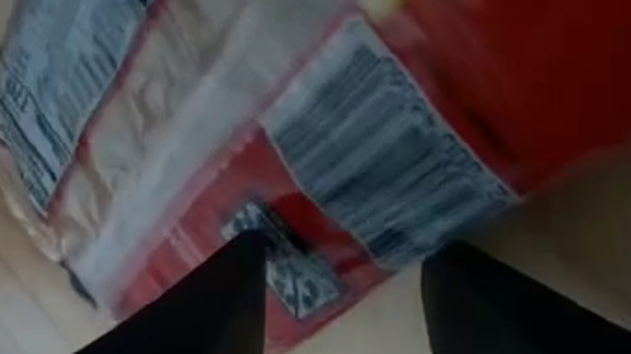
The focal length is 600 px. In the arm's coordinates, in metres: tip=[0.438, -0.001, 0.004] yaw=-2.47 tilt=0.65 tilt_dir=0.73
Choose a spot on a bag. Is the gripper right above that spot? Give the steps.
Bag: at (446, 58)
Going straight down, the gripper lands at: (361, 255)
Gap right in the picture ≈ 0.015 m
Gap up in the picture ≈ 0.039 m
Picture right, in the arm's axes = (cos(yaw), sin(yaw)) = (cos(-2.47), sin(-2.47)) = (-0.783, -0.622)
Picture up, in the arm's axes = (-sin(yaw), cos(yaw)) = (0.622, -0.783)
Move = gap right × picture right + gap up × picture up = 0.015 × (-0.783, -0.622) + 0.039 × (0.622, -0.783) = (0.013, -0.040) m
Goal = tip + move = (0.438, -0.001) + (0.013, -0.040) = (0.451, -0.041) m
Length of the move = √(0.013² + (-0.040)²) = 0.042 m
Lined up (within 0.02 m)? 0.042 ≥ 0.02, so no
